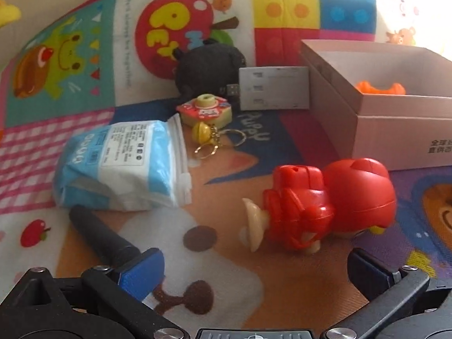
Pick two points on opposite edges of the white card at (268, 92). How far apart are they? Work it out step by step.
Real size ≈ 4.9 cm
Edges: (267, 66), (269, 110)
Apparent size = √((269 - 267)² + (110 - 66)²) = 44 px
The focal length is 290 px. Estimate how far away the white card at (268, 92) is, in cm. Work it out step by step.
Distance = focal length · real size / apparent size = 290 · 4.9 / 44 = 32.3 cm
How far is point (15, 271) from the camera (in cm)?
15.8
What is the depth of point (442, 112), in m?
0.197
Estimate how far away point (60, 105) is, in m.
0.344
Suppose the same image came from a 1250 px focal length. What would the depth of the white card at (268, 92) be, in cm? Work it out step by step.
Distance = focal length · real size / apparent size = 1250 · 4.9 / 44 = 139.2 cm
